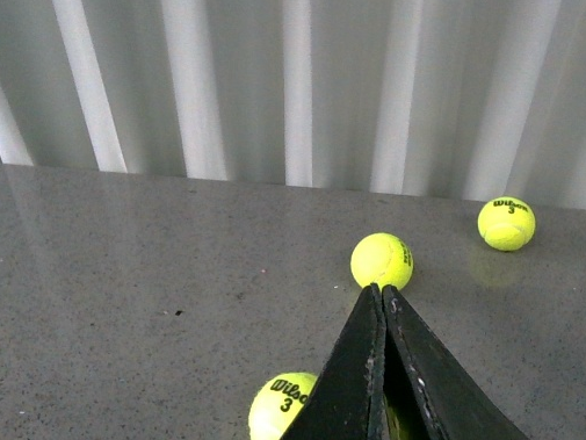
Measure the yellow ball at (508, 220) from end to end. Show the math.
Physical span ≈ 6.9 cm
Opposite edges: (487, 242), (526, 203)
Apparent span = √((526 − 487)² + (242 − 203)²) = 55 px
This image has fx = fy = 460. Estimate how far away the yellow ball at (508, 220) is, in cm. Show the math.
Distance = focal length × physical span / apparent span = 460 × 6.9 / 55 = 57.7 cm
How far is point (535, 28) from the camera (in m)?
0.567
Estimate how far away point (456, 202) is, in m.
0.699
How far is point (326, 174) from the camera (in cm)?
70.6
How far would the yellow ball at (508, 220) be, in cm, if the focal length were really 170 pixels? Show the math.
Distance = focal length × physical span / apparent span = 170 × 6.9 / 55 = 21.3 cm
